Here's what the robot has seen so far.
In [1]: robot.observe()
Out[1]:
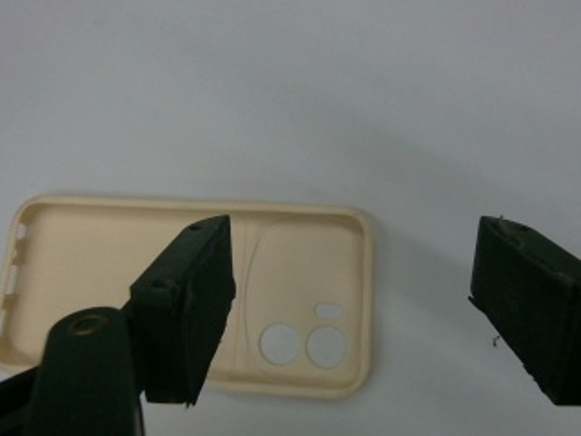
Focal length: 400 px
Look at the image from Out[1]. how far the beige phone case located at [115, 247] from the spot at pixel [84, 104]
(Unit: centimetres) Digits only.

7.9

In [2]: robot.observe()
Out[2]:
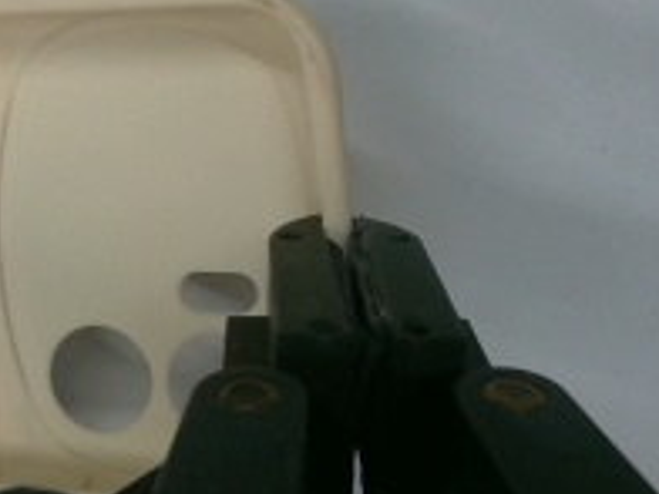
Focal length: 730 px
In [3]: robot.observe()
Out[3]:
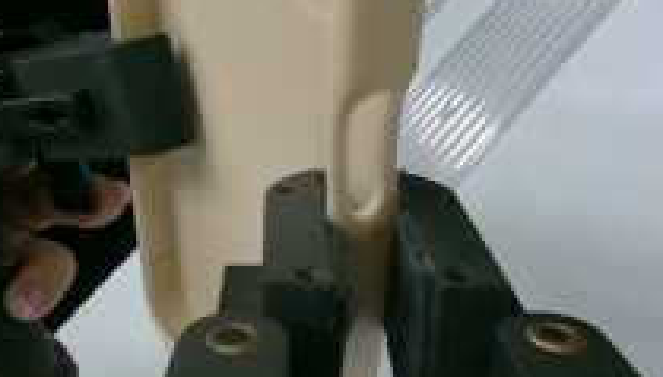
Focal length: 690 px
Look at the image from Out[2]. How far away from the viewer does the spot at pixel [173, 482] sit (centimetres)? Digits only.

5.9

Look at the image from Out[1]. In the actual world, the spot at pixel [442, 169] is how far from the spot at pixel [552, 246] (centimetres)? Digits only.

10.6

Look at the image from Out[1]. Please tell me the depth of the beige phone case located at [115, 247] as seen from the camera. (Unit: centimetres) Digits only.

19.3

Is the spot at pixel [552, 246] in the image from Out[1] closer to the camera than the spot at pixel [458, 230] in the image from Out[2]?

yes

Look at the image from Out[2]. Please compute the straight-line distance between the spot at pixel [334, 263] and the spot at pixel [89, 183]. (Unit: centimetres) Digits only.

3.6

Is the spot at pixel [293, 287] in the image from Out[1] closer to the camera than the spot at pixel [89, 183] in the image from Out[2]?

no

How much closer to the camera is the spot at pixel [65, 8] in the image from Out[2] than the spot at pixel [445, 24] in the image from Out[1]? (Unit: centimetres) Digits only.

10.2

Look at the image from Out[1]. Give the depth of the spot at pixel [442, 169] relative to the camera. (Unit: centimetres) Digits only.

18.1

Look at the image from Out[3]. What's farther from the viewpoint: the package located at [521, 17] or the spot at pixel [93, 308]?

spot at pixel [93, 308]

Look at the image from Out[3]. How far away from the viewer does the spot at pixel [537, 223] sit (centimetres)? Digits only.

28.1

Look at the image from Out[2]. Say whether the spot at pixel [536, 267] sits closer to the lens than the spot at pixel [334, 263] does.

no

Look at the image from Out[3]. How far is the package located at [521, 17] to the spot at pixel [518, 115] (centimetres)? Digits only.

8.9

